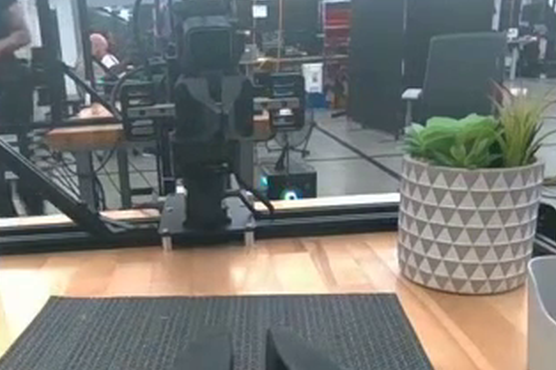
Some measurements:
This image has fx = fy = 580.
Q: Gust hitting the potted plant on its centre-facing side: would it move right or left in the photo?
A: right
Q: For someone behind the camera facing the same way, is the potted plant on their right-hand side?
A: yes
